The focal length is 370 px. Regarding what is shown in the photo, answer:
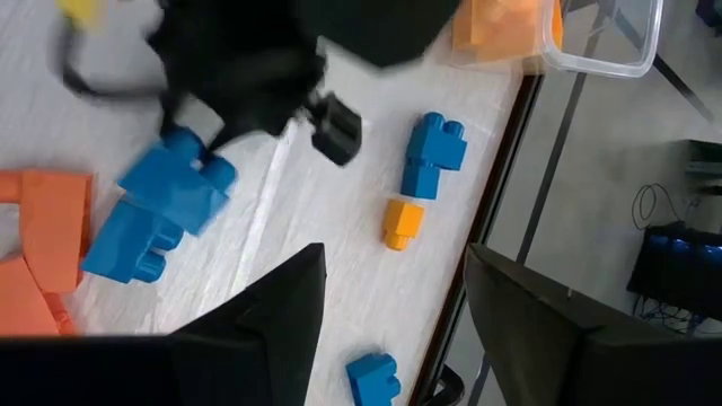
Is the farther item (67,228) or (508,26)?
(508,26)

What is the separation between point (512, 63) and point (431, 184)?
0.168 metres

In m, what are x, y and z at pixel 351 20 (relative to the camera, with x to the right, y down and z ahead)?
(-0.002, -0.064, 0.128)

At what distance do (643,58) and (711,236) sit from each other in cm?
255.7

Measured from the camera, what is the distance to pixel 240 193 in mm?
369

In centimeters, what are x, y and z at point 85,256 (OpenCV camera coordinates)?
(-22.8, 4.5, 30.3)

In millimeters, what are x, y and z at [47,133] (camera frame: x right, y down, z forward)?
(-251, -56, 293)

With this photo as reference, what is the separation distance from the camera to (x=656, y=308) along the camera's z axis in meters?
2.458

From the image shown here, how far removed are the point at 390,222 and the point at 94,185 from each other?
0.297 m

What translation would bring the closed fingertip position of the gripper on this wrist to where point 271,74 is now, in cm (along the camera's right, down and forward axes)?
(-5.2, -8.0, 6.6)

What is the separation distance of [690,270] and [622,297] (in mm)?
400

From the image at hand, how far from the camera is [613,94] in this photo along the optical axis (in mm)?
2019

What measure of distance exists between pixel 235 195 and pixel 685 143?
3162 mm

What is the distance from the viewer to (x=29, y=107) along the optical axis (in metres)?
0.286

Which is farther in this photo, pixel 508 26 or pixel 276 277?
pixel 508 26

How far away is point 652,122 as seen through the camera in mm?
2241

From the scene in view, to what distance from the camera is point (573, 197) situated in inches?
78.66

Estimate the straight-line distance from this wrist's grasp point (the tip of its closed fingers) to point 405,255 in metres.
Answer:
0.373

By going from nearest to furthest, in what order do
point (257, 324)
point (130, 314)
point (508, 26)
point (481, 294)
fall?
point (257, 324) < point (481, 294) < point (130, 314) < point (508, 26)

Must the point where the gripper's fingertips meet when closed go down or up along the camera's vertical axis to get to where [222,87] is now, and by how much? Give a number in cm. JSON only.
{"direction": "up", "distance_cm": 7.5}

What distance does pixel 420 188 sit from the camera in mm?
431

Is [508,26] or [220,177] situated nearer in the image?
[220,177]

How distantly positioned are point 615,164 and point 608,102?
0.374 m

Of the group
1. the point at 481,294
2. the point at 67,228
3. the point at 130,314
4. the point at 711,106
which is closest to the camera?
the point at 481,294

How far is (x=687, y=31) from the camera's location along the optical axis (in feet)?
7.363

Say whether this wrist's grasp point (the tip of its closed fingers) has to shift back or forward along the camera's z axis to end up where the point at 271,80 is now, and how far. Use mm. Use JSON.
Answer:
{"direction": "forward", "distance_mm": 68}

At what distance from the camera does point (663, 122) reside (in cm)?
230.0
